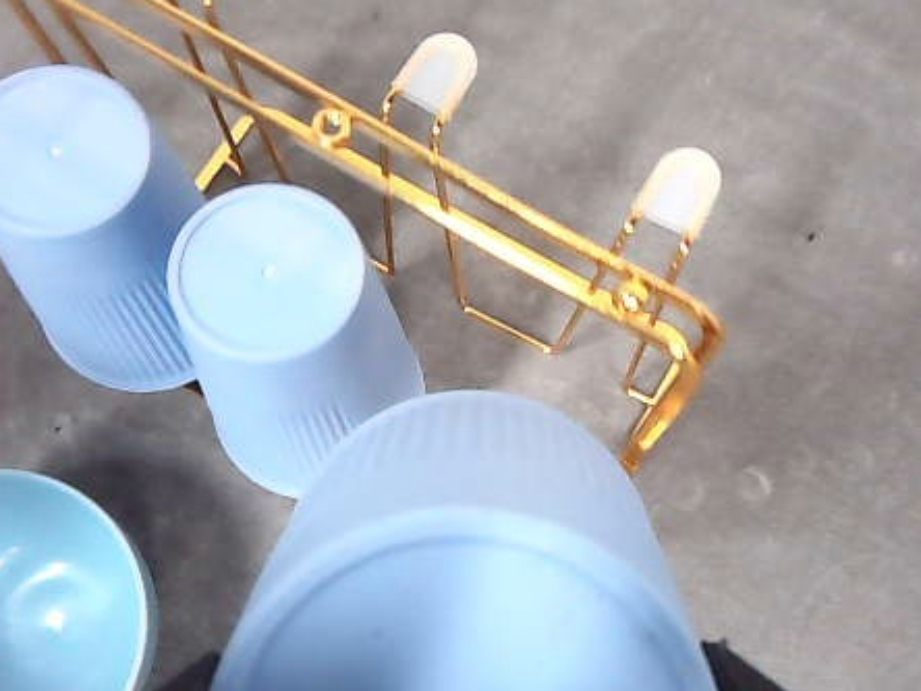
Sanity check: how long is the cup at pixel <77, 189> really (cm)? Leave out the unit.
11.7
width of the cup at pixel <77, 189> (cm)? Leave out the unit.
6.7
